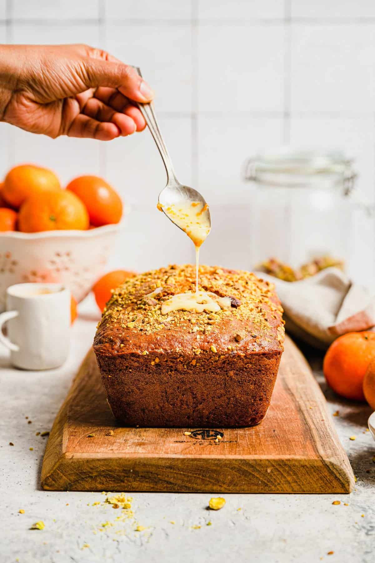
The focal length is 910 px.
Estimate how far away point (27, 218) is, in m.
0.72
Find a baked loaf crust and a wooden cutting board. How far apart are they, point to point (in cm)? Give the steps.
Baked loaf crust: pixel (190, 350), depth: about 53.5 cm
Wooden cutting board: pixel (199, 455), depth: about 51.0 cm
Offset in the image plane: about 5.7 cm
Depth offset = 53.5 - 51.0 = 2.5 cm
Total distance = sqrt(offset in the image plane^2 + depth offset^2) = sqrt(5.7^2 + 2.5^2) = 6.2 cm
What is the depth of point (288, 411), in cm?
56.6
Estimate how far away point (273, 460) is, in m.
0.51
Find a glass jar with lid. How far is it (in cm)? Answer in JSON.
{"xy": [300, 206], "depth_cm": 85.7}
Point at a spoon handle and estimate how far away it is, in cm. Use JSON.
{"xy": [157, 135], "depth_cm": 61.0}
